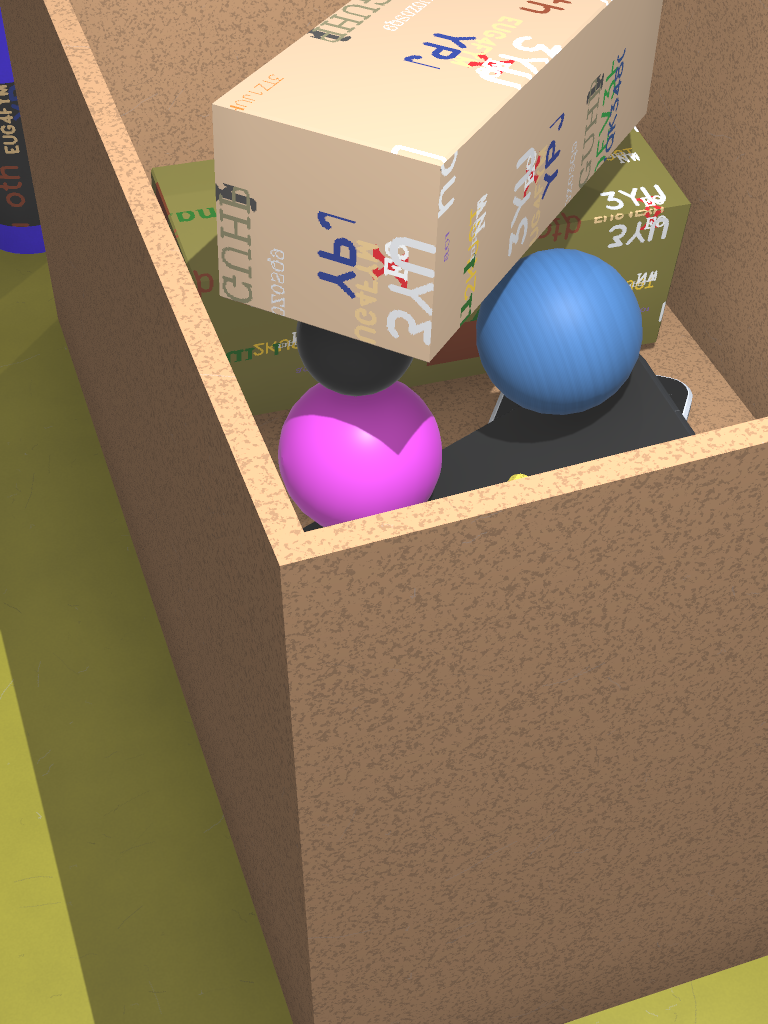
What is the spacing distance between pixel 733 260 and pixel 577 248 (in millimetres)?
65

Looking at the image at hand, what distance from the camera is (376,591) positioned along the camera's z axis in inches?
12.46

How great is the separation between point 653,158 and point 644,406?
13.9cm

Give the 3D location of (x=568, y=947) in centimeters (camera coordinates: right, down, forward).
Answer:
(5.0, 11.9, 44.3)

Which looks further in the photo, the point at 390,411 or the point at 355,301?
the point at 390,411

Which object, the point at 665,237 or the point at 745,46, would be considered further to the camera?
the point at 665,237

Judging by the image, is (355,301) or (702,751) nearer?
(702,751)

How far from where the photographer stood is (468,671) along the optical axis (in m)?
0.344

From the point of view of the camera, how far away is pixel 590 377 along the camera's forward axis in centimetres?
53.8

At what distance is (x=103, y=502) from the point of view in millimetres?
630

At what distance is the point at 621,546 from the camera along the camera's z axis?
333 mm

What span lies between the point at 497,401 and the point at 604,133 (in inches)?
4.91

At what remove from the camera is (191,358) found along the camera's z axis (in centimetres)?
34.8

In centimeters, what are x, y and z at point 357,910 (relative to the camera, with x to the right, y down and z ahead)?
(-0.6, 9.6, 39.3)

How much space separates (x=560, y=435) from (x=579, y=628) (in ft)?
0.752

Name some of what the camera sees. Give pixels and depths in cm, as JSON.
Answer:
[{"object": "box", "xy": [418, 155], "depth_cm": 44.8}]

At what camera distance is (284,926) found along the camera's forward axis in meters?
0.436

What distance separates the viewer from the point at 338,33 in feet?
1.663
